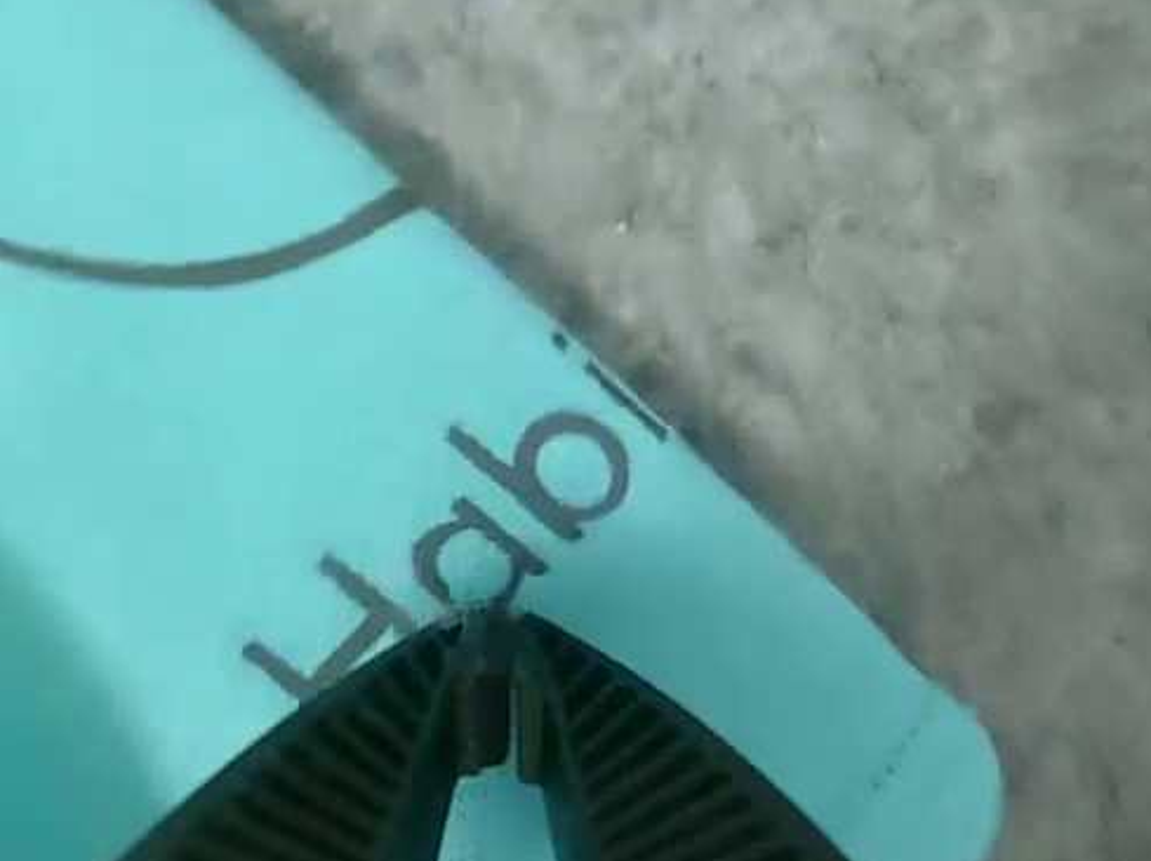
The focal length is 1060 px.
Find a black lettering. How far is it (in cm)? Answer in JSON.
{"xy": [519, 476], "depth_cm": 13.2}
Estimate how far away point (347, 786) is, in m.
0.097
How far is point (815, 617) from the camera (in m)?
0.135
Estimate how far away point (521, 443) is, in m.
0.130
